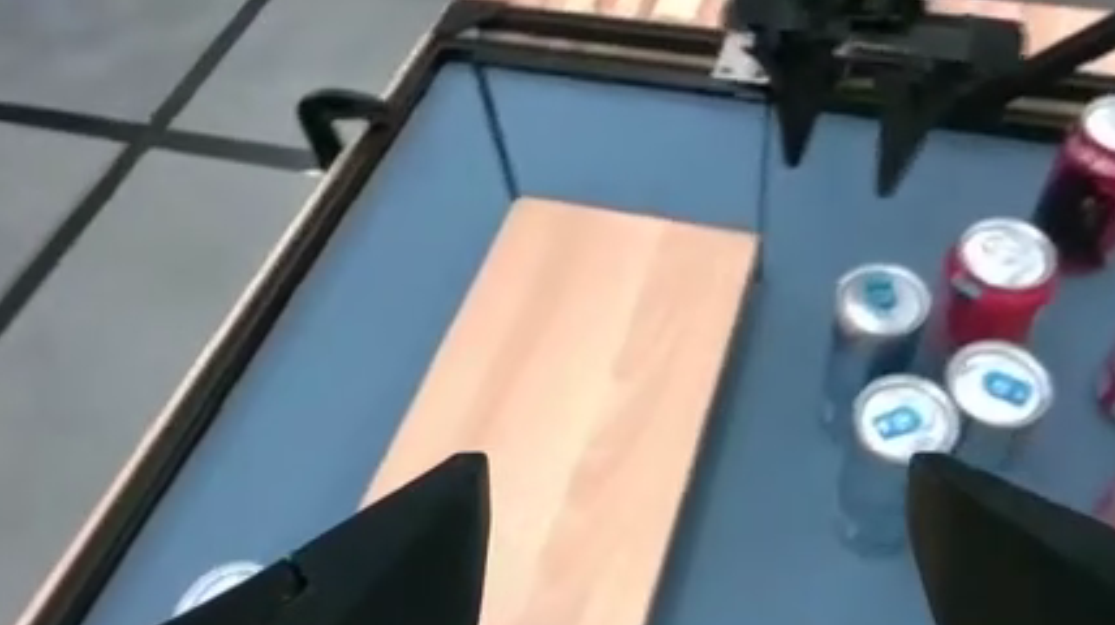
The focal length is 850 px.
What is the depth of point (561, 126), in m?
0.782
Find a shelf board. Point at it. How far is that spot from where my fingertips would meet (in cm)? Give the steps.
Where the fingertips would meet: at (698, 492), depth ≈ 11.0 cm
Shelf board: at (592, 430), depth ≈ 54.8 cm
Ahead = object depth − fingertip depth = 54.8 − 11.0 = 43.8 cm
Right of the fingertips ≈ -2.8 cm
Down from the fingertips ≈ 3.7 cm
Total distance = √(ahead² + right² + down²) = √(43.8² + (-2.8)² + 3.7²) = 44.0 cm
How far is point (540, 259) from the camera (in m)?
0.634
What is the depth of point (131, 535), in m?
0.582
